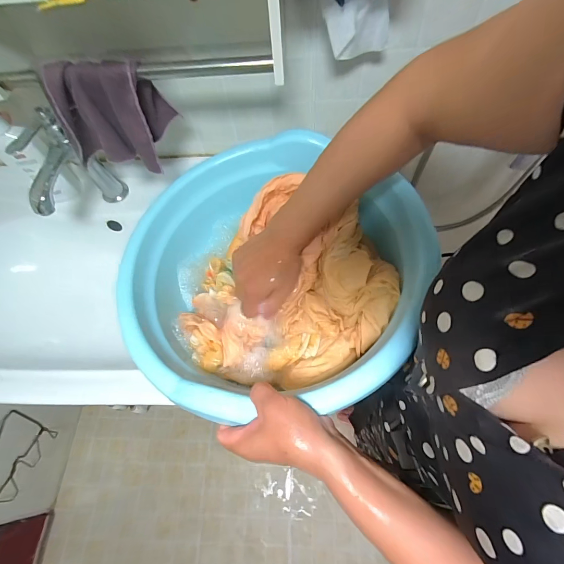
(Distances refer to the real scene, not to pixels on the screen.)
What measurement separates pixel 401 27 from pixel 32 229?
75.7 centimetres

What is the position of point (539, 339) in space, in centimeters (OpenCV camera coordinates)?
(13.1, 2.9, 16.3)

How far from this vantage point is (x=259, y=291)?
40.2cm

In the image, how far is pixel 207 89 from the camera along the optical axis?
1.787 feet

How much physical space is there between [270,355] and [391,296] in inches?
6.79

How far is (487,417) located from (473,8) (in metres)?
0.535

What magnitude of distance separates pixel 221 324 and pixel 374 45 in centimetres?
44.9

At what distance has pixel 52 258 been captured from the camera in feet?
2.210

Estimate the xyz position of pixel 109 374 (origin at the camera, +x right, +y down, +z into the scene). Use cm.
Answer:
(-27.1, 14.4, 50.3)

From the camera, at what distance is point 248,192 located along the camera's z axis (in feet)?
1.776

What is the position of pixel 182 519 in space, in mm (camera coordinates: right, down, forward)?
(-325, 778, 1050)

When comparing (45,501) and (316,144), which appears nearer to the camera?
(316,144)

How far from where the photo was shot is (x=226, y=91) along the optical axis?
54.7 centimetres

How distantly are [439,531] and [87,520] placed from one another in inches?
49.41

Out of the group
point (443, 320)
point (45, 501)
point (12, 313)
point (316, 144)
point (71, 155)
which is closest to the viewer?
point (443, 320)

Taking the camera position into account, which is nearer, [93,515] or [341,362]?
[341,362]

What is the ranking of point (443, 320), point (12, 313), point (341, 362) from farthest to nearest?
1. point (12, 313)
2. point (341, 362)
3. point (443, 320)

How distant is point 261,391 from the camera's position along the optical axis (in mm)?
303

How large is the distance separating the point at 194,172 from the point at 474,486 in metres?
0.473

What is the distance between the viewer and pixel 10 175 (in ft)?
2.282

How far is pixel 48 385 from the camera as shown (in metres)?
0.491

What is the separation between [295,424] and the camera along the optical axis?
0.276 meters

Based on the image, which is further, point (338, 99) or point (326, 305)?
point (338, 99)
